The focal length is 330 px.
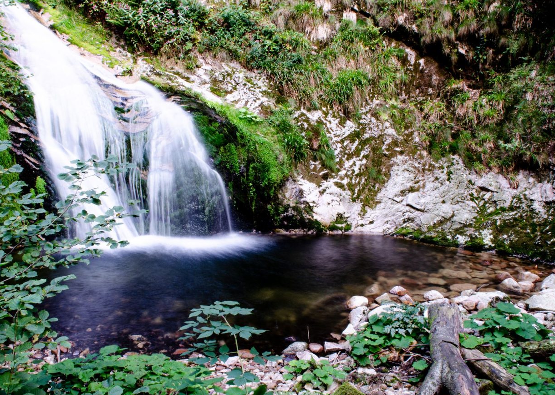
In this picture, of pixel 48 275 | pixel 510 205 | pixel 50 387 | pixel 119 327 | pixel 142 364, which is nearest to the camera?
pixel 50 387

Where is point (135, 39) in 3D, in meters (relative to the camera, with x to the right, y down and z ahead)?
(-3.88, -4.33, 9.08)

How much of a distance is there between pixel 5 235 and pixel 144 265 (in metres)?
4.42

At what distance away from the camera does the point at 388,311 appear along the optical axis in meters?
3.54

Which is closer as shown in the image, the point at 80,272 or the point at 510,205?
the point at 80,272

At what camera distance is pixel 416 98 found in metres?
9.82

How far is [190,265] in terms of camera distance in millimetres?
5794

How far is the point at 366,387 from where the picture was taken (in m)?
2.49

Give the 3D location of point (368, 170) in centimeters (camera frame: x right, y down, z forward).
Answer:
(240, -69, 865)

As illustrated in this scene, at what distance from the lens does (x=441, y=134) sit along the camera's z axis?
898cm

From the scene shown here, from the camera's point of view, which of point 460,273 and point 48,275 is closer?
point 48,275

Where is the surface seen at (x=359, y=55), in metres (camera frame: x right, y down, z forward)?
(2.47, -4.27, 9.94)

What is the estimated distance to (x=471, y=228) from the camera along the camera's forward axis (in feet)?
24.6

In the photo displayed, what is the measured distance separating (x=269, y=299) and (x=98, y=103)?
227 inches

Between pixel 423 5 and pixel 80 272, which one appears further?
pixel 423 5

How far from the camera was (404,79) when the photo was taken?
9.89 m

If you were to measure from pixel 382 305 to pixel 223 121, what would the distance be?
595 cm

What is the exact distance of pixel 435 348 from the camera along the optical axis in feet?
8.40

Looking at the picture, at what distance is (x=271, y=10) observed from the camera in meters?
10.5

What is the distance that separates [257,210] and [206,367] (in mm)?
5796

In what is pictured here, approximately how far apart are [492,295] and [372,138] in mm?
5637

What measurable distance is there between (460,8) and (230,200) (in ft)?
29.0

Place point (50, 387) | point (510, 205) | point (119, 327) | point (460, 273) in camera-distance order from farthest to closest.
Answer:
point (510, 205) > point (460, 273) > point (119, 327) > point (50, 387)
